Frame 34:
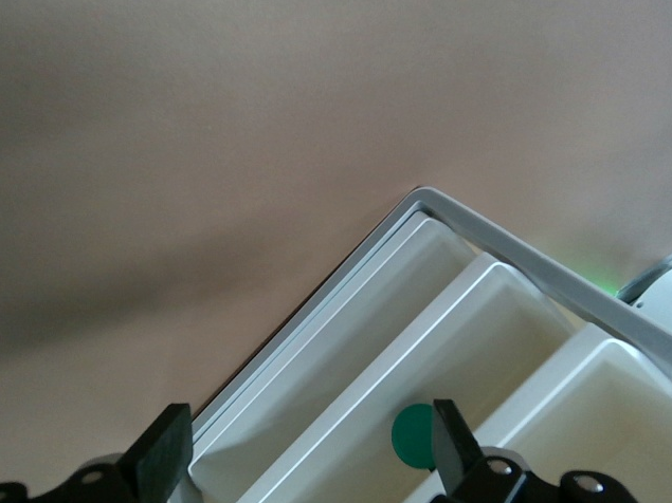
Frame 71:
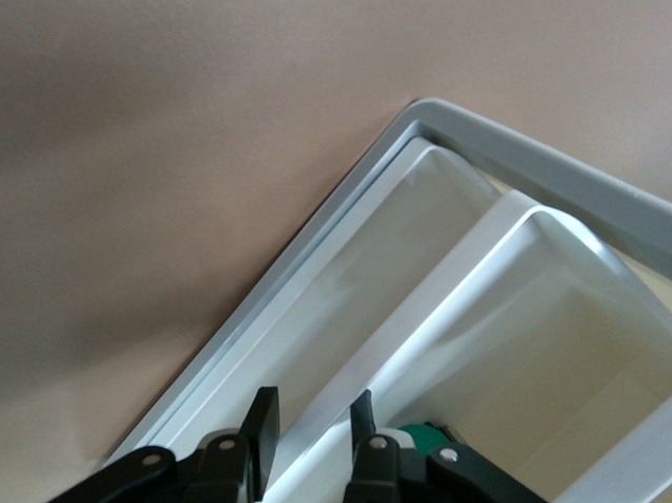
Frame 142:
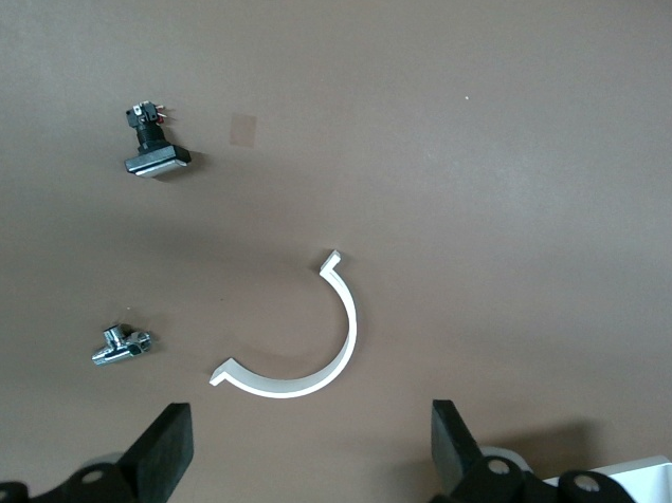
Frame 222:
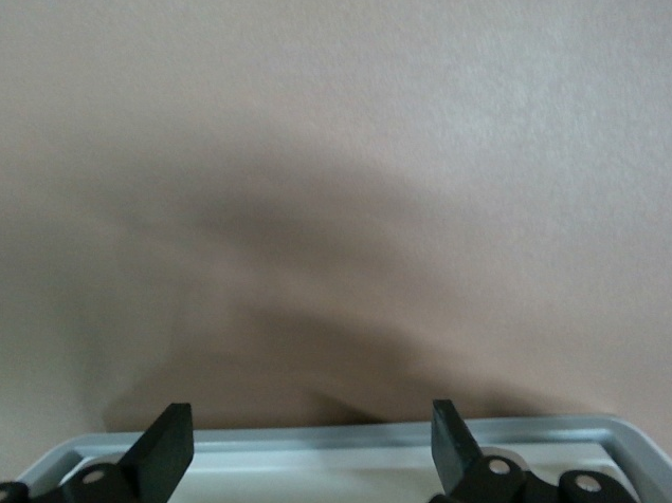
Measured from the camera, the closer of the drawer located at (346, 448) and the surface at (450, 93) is the surface at (450, 93).
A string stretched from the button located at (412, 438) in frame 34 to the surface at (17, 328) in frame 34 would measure 0.23 metres.
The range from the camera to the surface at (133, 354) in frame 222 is 0.21 metres.
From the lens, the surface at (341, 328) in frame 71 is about 0.22 metres away.
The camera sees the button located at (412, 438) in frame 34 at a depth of 0.26 metres.
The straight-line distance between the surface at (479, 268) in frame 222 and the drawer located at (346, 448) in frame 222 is 0.10 metres.
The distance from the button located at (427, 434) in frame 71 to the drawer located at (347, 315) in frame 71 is 0.07 metres.
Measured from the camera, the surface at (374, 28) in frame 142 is 0.38 metres away.
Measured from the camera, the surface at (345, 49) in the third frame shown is 0.38 metres away.
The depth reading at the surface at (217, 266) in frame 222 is 0.19 metres.
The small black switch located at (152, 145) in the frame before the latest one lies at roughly 0.38 metres from the camera.
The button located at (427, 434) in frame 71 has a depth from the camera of 0.18 metres.
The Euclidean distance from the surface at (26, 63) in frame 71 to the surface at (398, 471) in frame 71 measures 0.15 metres.
